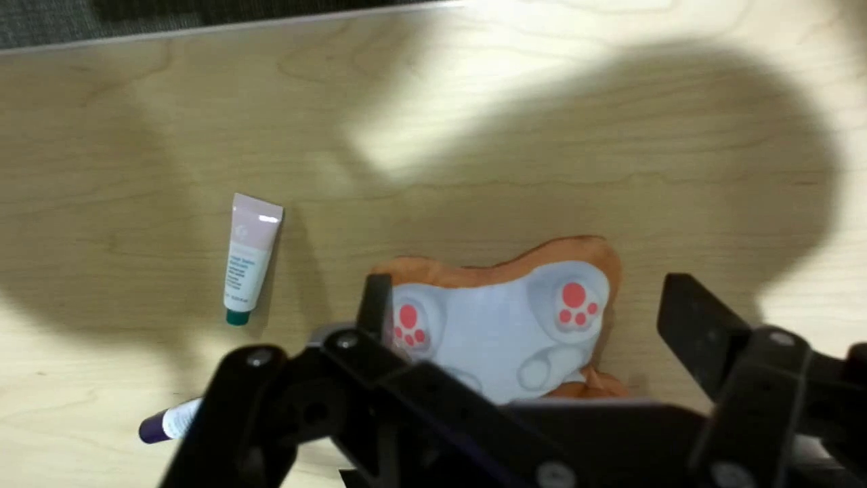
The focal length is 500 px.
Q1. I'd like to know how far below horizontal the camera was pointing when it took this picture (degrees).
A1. ~65°

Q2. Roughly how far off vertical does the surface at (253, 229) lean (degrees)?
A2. ~73°

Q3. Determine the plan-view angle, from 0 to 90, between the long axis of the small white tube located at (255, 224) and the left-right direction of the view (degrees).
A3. ~81°

